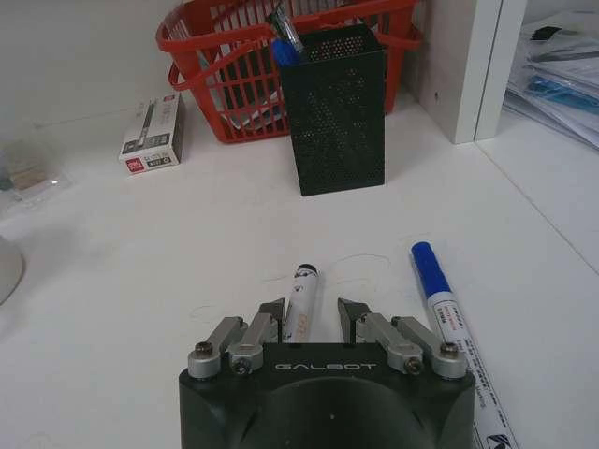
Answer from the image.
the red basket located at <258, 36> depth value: 0.31m
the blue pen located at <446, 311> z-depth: 0.20m
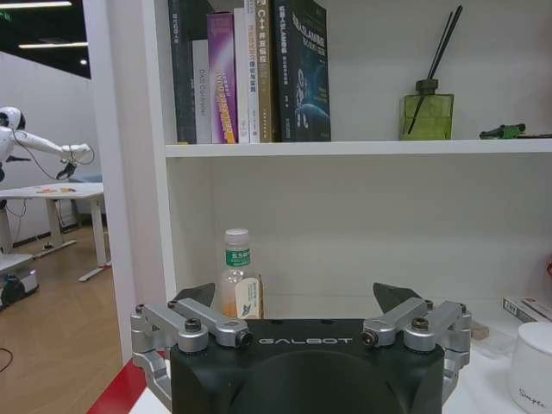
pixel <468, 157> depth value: 0.52m
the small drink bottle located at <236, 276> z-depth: 0.56m
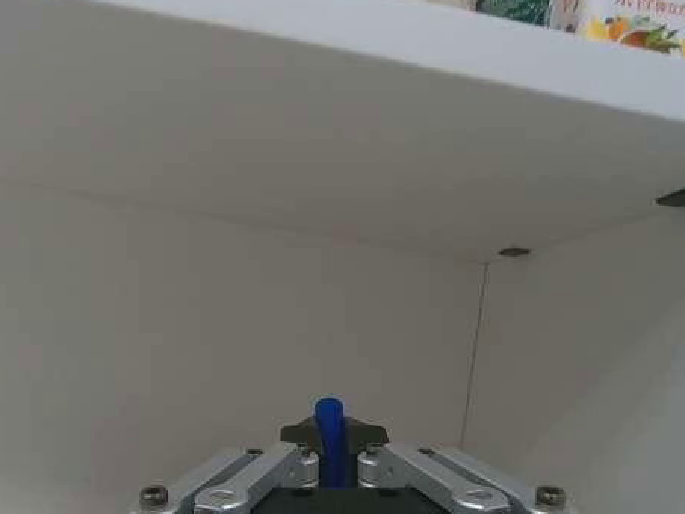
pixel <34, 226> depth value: 0.35m
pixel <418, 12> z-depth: 0.15m
